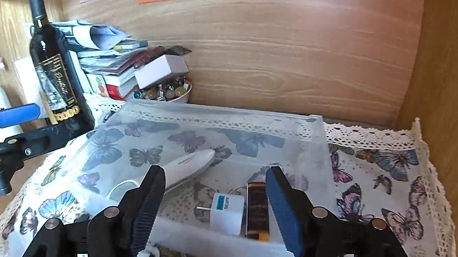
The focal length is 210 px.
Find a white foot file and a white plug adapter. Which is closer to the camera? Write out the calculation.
White foot file: pixel (185, 168), depth ≈ 24.2 cm
White plug adapter: pixel (227, 213), depth ≈ 17.5 cm
Depths: 17.5 < 24.2
Answer: white plug adapter
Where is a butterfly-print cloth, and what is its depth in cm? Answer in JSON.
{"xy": [389, 187], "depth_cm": 20.2}
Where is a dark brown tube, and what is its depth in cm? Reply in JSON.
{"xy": [257, 211], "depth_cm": 20.2}
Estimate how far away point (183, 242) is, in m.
0.19
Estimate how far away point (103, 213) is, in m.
0.07
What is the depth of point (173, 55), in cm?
35.6
